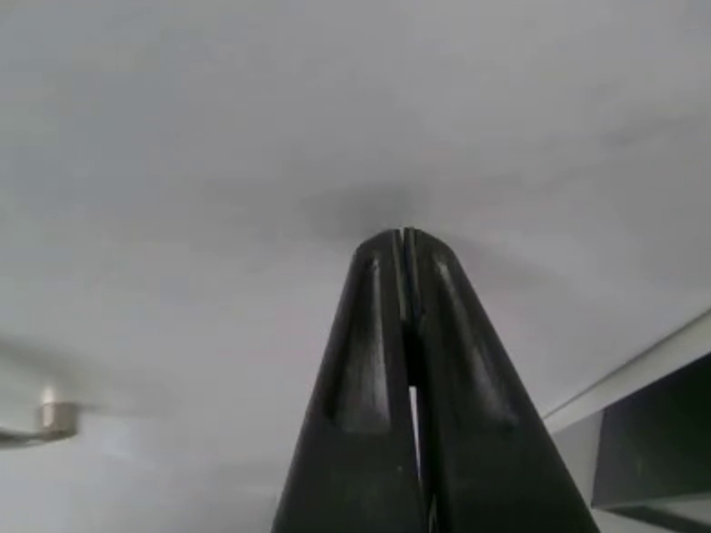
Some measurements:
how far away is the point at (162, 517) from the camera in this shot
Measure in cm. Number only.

87.9

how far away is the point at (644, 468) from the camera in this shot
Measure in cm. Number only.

66.4

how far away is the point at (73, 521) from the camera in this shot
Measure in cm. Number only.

88.1

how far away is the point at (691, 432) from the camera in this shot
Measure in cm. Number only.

57.8

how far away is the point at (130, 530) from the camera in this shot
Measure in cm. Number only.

87.3

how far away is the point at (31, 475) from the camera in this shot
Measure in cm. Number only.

90.5

